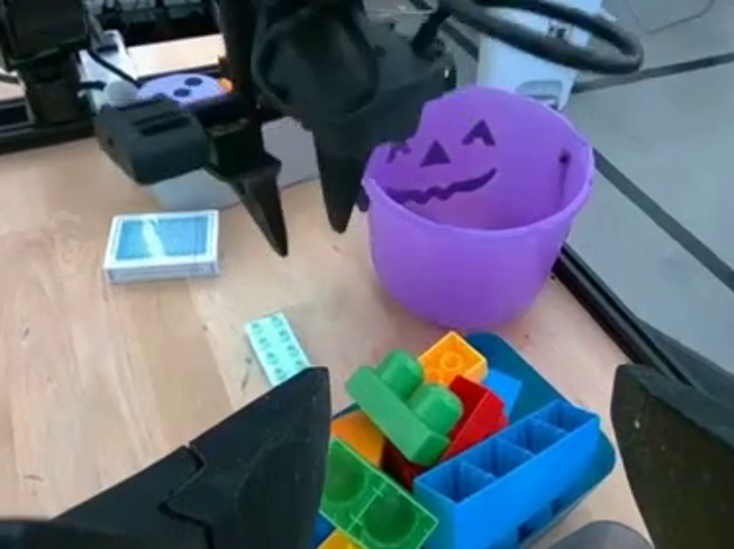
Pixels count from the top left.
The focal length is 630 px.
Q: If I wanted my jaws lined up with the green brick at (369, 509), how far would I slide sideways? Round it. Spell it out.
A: Three centimetres left.
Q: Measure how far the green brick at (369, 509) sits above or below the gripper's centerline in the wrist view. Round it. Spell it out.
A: Fifteen centimetres down.
